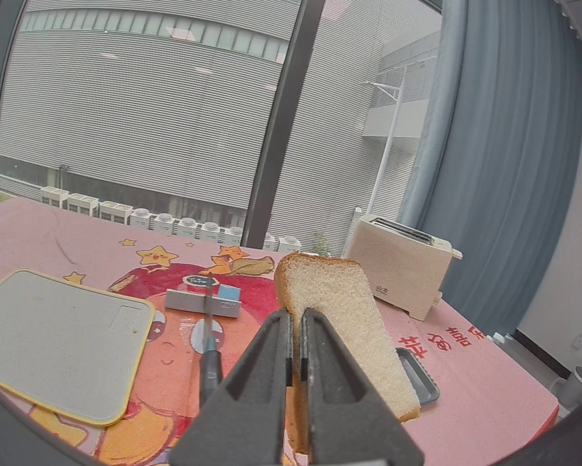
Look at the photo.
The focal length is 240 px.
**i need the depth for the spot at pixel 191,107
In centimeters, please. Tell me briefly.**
The distance between the lens and the spot at pixel 191,107 is 75.4 cm.

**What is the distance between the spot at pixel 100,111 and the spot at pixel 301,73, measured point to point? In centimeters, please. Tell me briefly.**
distance from the spot at pixel 100,111 to the spot at pixel 301,73 is roughly 79.6 cm

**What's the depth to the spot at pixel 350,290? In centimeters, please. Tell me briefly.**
The spot at pixel 350,290 sits 10.3 cm from the camera.

